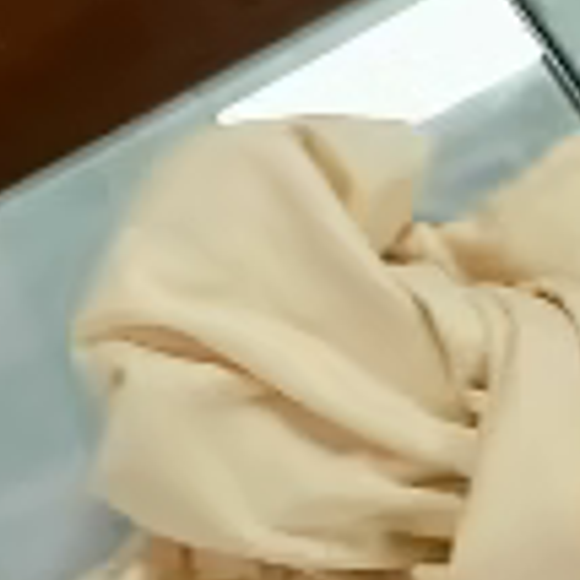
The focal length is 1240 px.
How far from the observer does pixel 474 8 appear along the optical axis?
0.43 metres

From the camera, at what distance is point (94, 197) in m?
0.42

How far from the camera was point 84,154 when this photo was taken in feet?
1.41

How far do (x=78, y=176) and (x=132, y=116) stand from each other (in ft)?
0.09

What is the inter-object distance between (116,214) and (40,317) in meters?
0.04

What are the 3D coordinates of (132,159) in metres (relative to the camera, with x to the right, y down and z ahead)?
(-0.053, -0.043, 0.426)

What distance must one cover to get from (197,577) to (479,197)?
0.489 feet

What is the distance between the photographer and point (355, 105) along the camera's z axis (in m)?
0.42

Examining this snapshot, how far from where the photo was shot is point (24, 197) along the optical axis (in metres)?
0.43

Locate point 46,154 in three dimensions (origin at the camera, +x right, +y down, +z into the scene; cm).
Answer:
(-8.4, -4.6, 43.3)

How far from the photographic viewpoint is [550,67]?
0.42 metres

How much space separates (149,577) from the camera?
0.35 m

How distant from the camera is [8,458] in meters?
0.39

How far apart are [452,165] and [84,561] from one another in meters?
0.17

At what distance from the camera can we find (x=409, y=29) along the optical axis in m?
0.43

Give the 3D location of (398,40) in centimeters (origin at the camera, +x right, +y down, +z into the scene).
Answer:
(3.5, -8.1, 42.7)

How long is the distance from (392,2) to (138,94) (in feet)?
0.30

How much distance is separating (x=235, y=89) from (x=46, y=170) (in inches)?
2.75
